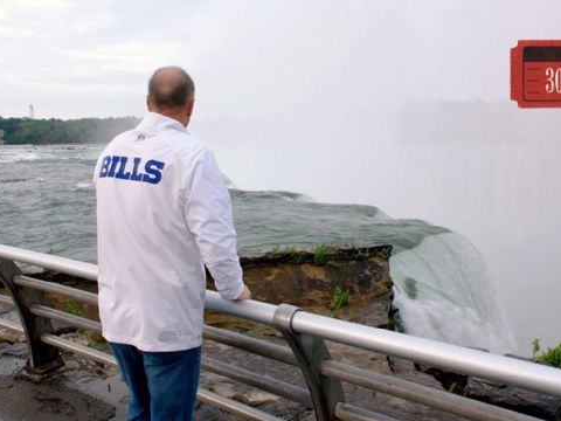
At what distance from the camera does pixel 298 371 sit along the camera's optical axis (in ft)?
14.8

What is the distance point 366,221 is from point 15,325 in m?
11.2

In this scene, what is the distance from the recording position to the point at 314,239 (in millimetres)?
11698

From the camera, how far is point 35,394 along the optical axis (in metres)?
3.53

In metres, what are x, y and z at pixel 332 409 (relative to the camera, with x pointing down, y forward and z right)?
(0.76, 2.21, 0.20)

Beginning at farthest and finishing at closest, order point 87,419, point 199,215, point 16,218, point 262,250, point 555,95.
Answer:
point 16,218
point 555,95
point 262,250
point 87,419
point 199,215

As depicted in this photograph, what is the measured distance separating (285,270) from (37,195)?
59.8ft

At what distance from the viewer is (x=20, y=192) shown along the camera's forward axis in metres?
24.3

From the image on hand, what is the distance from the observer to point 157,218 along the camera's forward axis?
81.7 inches

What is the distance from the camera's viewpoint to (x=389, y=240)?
1154 centimetres

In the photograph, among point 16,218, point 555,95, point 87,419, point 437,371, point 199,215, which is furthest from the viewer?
point 16,218

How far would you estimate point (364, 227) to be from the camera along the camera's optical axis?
43.8ft

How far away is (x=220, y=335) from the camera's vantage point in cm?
246

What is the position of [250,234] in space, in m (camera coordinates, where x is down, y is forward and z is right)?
(0.52, 12.56, -0.64)

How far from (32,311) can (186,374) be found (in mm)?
1798

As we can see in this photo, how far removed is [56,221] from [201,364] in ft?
47.8

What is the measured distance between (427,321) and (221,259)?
21.3 ft

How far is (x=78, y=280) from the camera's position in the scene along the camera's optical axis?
22.8ft

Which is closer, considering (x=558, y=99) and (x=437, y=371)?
(x=437, y=371)

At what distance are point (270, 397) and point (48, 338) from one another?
56.5 inches

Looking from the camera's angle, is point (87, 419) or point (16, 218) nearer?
point (87, 419)

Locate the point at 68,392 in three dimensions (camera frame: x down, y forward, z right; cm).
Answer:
(109, 353, -128)

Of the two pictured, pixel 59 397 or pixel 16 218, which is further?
pixel 16 218
